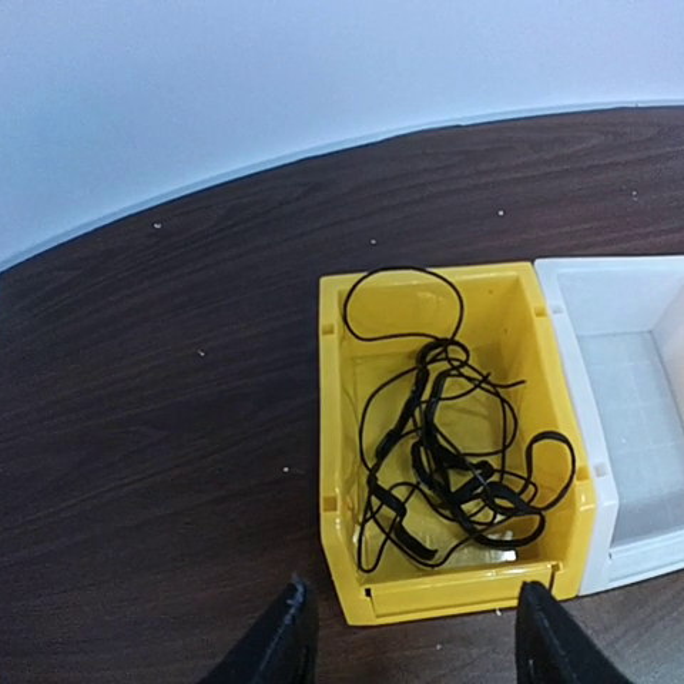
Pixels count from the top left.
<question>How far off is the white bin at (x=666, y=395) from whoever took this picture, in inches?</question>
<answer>12.0</answer>
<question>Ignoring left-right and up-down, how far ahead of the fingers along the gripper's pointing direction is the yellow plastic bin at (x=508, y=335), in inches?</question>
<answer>8.0</answer>
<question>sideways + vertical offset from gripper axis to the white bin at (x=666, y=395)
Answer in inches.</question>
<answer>6.9 right / 2.5 down</answer>
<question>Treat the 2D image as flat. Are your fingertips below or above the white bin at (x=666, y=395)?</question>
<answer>below</answer>
